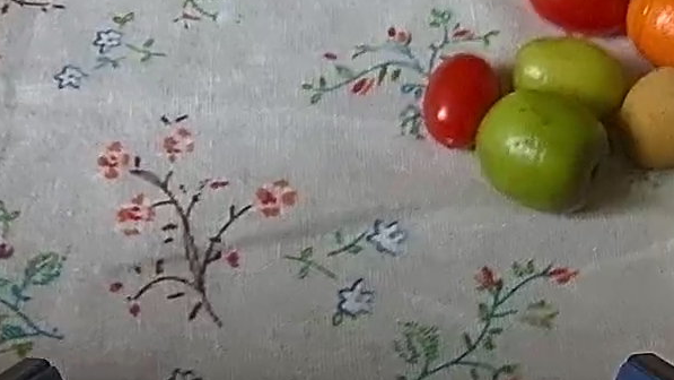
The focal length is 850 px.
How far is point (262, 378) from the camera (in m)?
0.190
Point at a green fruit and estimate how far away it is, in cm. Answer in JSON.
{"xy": [543, 148], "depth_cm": 19.4}
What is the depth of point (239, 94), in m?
0.230
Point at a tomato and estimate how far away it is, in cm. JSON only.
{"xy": [462, 87], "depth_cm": 21.4}
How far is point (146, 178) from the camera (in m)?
0.218
